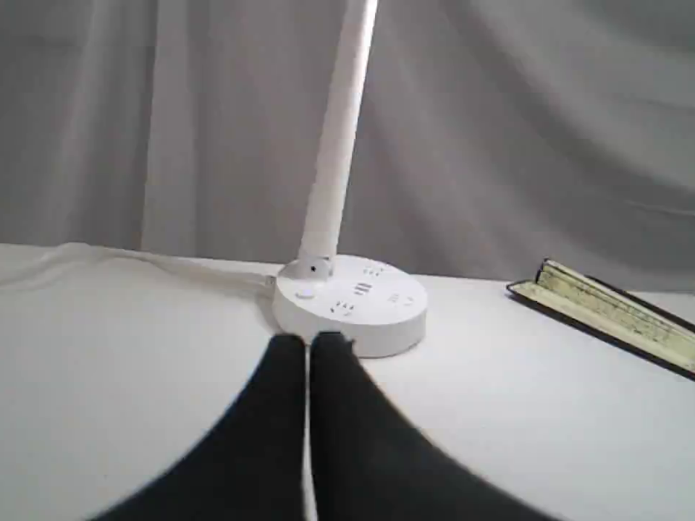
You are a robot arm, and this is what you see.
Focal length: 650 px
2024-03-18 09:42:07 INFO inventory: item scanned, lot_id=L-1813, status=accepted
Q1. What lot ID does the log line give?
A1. L-1813

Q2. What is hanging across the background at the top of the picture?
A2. A grey curtain or cloth

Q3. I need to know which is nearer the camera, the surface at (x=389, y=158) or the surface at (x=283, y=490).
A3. It looks like the surface at (x=283, y=490) is nearer.

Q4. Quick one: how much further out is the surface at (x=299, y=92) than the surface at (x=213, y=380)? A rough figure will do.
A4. Estimated 0.8 metres.

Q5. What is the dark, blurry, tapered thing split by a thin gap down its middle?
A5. The gripper's fingers

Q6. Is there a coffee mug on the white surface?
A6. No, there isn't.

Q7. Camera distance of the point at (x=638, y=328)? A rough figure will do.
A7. Looks like 0.7 metres.

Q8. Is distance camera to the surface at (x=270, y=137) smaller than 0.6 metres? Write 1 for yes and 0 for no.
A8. 0

